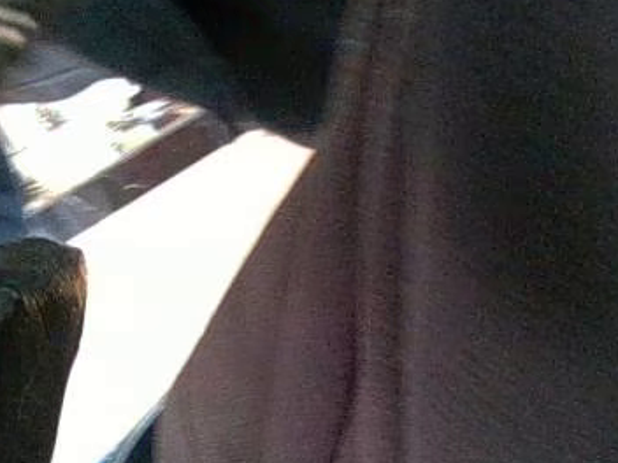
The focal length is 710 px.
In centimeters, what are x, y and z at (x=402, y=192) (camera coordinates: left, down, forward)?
(-1.0, -0.4, 7.7)

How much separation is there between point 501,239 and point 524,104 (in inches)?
0.51

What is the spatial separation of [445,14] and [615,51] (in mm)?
16

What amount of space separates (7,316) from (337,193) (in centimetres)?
4.0

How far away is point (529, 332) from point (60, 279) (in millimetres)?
53

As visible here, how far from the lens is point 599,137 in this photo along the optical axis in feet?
0.228

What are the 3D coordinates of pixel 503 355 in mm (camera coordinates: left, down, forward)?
(-19, 13, 73)

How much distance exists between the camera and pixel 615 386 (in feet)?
0.235

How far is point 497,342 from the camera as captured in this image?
0.240 ft

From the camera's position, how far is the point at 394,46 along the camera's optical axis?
0.070 meters

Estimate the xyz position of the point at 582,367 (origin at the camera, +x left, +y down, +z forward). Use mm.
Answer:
(-27, 14, 72)

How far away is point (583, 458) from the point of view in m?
0.072

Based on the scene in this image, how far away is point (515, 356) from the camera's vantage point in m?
0.073

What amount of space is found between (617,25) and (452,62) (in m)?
0.015

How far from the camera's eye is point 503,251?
0.234ft

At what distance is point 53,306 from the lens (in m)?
0.078

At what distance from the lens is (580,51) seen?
0.225ft

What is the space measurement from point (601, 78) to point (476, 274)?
0.021 metres
